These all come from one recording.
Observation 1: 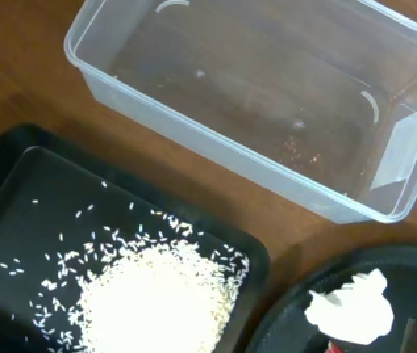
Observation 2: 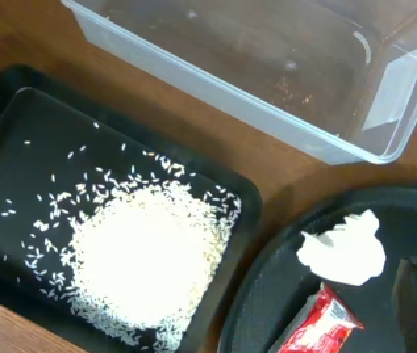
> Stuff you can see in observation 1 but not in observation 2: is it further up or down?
Up
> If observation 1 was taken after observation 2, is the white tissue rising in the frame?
No
